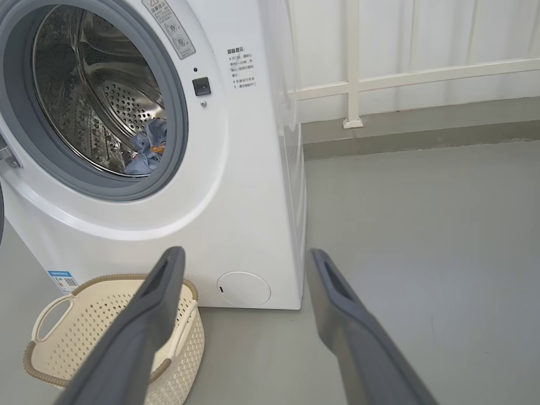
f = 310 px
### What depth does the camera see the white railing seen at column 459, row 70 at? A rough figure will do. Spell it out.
one thousand ninety-five millimetres

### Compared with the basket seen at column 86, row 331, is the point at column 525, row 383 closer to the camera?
yes

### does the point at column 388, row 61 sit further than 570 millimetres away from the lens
yes

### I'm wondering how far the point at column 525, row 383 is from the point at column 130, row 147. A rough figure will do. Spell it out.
eight hundred eighteen millimetres

